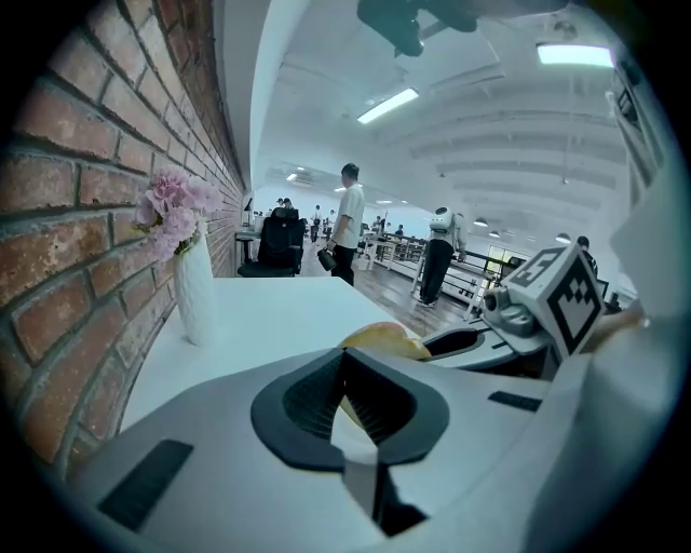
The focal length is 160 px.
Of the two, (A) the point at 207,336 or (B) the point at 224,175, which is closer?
(A) the point at 207,336

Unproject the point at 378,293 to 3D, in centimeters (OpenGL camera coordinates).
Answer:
(55.0, -33.6, -261.7)

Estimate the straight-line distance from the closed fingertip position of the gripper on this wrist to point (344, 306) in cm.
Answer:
40.8

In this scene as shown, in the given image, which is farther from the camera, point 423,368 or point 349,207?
point 349,207

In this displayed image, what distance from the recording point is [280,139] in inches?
90.65

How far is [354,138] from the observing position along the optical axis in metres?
2.829

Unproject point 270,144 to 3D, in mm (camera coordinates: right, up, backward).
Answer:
(-1310, 2269, -2273)

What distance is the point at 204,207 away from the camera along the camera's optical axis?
183 mm

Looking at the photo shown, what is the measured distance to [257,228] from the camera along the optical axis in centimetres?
179.7

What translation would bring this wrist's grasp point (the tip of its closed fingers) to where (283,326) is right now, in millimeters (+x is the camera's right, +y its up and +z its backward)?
(-153, -74, -250)

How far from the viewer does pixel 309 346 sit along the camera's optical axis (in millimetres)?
319

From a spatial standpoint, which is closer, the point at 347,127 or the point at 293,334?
the point at 293,334

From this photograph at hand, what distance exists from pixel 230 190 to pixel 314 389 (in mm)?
1548

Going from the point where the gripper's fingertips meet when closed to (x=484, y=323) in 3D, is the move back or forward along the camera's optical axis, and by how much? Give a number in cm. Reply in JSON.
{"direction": "forward", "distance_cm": 2.3}

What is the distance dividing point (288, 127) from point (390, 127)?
1.989 meters

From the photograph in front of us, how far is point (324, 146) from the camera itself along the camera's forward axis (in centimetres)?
269.4

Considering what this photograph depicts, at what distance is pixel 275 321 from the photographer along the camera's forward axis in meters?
0.372

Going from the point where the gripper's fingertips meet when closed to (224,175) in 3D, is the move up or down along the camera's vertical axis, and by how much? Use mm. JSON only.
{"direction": "up", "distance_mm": 655}

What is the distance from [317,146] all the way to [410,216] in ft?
10.532

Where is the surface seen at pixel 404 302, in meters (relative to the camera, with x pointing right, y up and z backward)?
(0.925, -0.471, -2.419)

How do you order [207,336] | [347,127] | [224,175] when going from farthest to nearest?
[347,127], [224,175], [207,336]

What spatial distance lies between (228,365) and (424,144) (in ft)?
15.045

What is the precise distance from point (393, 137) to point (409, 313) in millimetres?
3694

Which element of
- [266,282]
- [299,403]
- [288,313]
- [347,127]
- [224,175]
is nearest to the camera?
[299,403]

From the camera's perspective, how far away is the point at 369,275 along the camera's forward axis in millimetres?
3433

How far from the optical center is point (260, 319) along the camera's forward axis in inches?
14.39

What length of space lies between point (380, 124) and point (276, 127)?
1986 mm
